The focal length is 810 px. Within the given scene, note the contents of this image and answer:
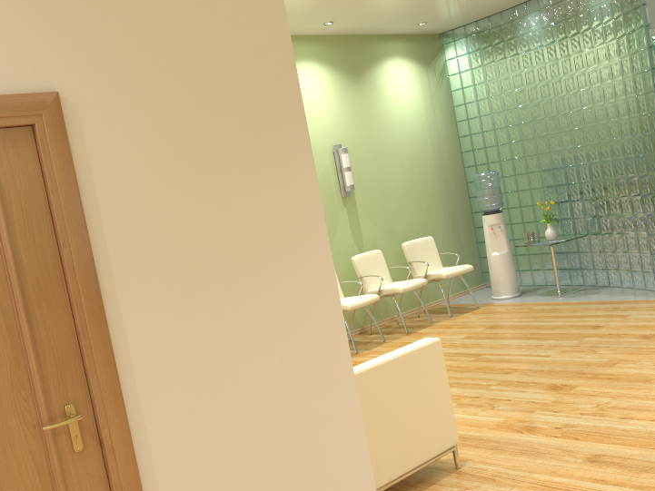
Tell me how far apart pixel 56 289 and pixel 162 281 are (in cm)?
37

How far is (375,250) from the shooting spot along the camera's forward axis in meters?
9.13

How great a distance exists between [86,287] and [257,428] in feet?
2.84

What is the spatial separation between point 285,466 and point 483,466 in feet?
5.52

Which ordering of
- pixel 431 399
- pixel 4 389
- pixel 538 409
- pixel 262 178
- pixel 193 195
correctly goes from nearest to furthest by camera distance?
pixel 4 389, pixel 193 195, pixel 262 178, pixel 431 399, pixel 538 409

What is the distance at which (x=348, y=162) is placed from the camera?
8.92 metres

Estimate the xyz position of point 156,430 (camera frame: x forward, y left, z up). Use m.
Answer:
(2.76, 0.58, -0.63)

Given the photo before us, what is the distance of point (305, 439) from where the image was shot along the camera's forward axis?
10.5ft

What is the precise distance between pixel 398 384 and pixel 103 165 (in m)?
2.08

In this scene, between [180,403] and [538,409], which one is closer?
[180,403]

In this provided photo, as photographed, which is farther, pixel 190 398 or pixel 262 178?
pixel 262 178

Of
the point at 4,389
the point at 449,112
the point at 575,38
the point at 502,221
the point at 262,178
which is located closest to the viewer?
the point at 4,389

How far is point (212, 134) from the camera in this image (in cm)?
300

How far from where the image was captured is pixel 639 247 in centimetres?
833

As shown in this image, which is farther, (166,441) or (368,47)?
(368,47)

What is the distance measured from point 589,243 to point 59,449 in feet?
24.9

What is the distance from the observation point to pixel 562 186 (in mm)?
9278

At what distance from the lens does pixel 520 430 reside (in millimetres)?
4865

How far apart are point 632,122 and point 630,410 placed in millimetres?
4082

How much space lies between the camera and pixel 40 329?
254 centimetres

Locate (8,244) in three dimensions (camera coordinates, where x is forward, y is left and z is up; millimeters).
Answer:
(2484, 973, 3)

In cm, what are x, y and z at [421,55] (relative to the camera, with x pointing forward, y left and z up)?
(1008, -119, 238)

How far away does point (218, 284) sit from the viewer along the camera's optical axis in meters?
2.97
